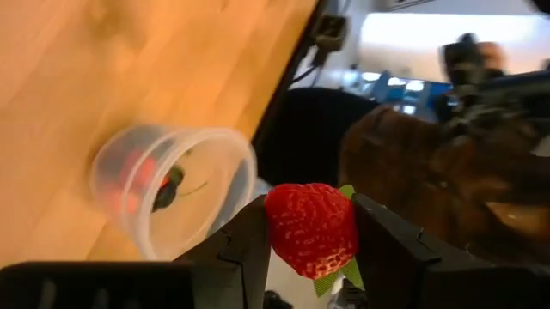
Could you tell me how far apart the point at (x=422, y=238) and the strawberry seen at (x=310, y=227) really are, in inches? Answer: I get 1.2 in.
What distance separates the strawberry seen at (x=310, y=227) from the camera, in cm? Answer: 8.6 cm.
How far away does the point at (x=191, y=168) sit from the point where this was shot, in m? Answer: Looks like 0.295 m.
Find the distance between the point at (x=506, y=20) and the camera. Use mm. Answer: It's about 1626 mm away.
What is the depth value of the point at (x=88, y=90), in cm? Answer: Its depth is about 18.6 cm.
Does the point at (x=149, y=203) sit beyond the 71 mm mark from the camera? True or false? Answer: True
